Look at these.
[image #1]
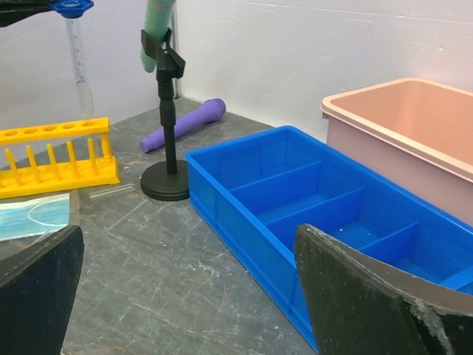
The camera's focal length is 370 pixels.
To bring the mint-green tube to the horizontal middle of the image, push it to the right.
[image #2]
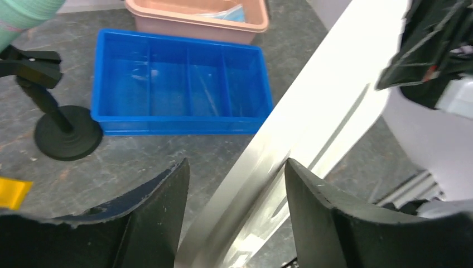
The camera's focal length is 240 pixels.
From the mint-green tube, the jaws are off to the right as seen in the photo.
